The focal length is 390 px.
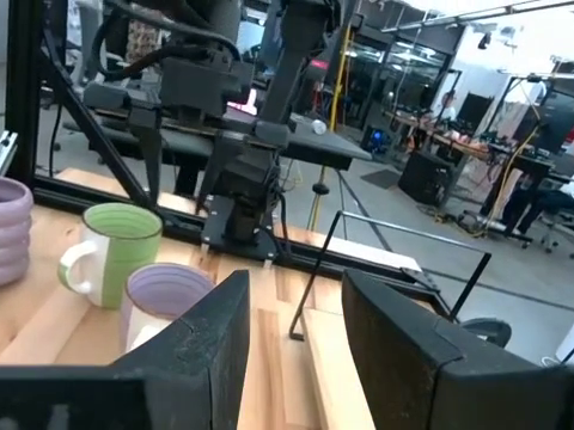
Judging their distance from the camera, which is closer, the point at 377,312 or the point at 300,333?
the point at 377,312

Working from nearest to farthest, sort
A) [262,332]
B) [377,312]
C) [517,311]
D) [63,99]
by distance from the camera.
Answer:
[377,312]
[262,332]
[63,99]
[517,311]

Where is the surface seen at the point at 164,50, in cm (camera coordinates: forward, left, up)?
(32.7, 10.6, 14.2)

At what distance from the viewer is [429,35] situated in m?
5.143

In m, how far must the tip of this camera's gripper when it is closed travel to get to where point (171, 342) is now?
0.052

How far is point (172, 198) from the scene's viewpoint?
772mm

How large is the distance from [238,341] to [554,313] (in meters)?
3.727

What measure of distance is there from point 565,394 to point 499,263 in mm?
4182

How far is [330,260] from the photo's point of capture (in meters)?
0.723

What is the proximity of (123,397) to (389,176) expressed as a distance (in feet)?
18.874

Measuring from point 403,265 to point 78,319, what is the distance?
2.017ft

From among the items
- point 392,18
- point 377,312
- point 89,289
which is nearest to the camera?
point 377,312

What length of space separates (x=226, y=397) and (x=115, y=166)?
58.4 centimetres

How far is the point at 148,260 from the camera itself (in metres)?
0.434

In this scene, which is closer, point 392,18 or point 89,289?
point 89,289

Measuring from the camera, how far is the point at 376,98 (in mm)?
5371

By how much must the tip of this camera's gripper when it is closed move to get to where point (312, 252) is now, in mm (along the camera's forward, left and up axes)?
(611, -42, -51)

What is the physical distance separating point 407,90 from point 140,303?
218.04 inches

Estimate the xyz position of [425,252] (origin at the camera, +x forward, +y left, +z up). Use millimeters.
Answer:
(3433, -1196, -330)

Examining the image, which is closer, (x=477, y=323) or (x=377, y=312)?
(x=377, y=312)

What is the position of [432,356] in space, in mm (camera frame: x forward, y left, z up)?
(62, -23, -22)

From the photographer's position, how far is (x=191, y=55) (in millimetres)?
324

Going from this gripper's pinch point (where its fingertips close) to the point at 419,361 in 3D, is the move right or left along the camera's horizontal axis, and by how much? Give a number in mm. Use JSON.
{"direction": "right", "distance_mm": 18}

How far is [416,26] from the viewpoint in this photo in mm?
5058

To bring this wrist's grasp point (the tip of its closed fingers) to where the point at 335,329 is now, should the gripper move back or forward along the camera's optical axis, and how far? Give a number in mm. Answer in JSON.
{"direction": "forward", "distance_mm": 362}

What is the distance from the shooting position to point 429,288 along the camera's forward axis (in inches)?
28.66

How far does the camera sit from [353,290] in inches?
3.76
